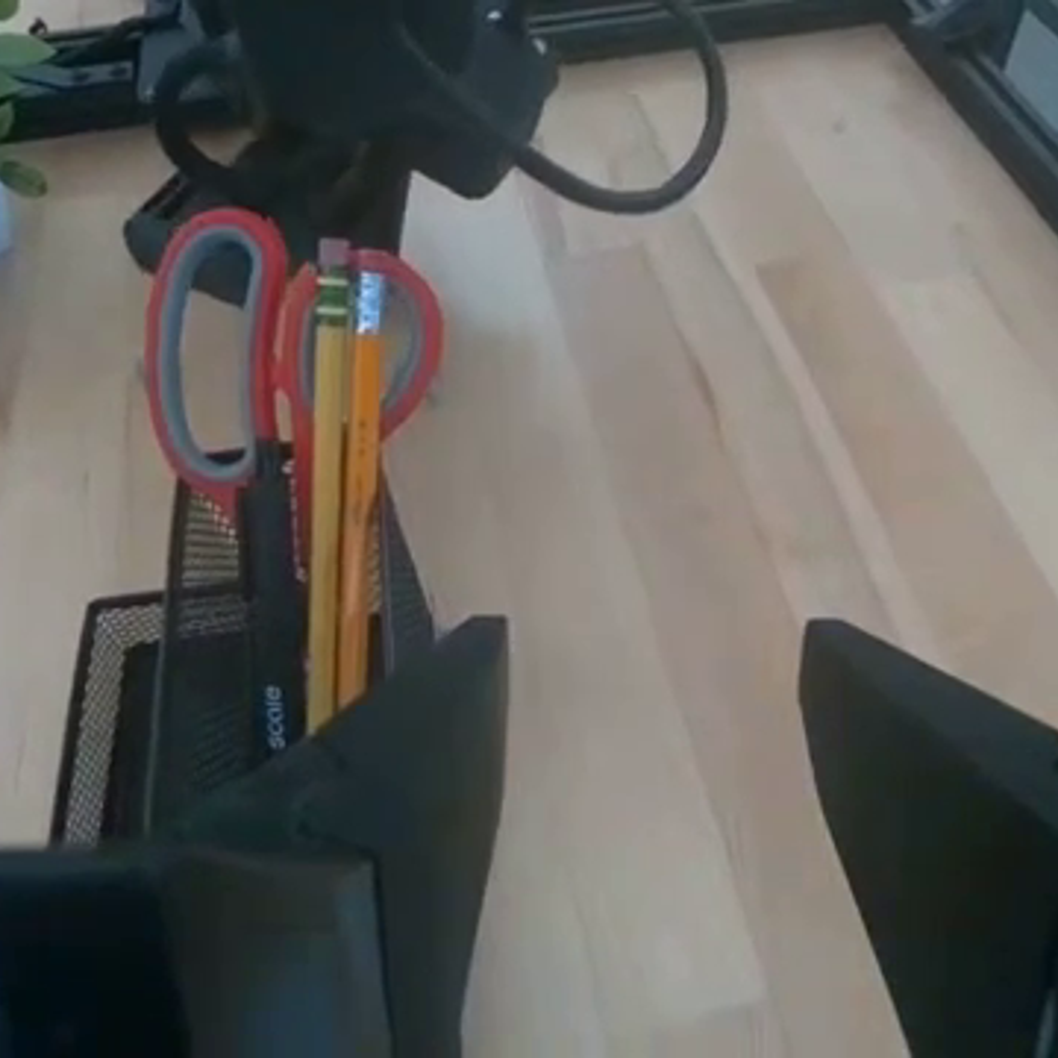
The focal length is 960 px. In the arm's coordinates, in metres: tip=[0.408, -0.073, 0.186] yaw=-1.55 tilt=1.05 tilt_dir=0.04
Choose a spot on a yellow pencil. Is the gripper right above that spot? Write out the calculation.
Yellow pencil: pixel (336, 289)
Spot straight below the gripper: (620, 1050)
Offset right in the picture ≈ -0.067 m
Offset up in the picture ≈ 0.136 m
Picture right, in the arm's axes = (cos(yaw), sin(yaw)) = (cos(-1.55), sin(-1.55)) = (0.021, -1.000)
Picture up, in the arm's axes = (-sin(yaw), cos(yaw)) = (1.000, 0.021)
Move = offset right × picture right + offset up × picture up = -0.067 × (0.021, -1.000) + 0.136 × (1.000, 0.021) = (0.135, 0.070) m
Goal = tip + move = (0.408, -0.073) + (0.135, 0.070) = (0.543, -0.003) m
Length of the move = √(0.135² + 0.070²) = 0.152 m
Lined up (within 0.02 m)? 0.152 ≥ 0.02, so no
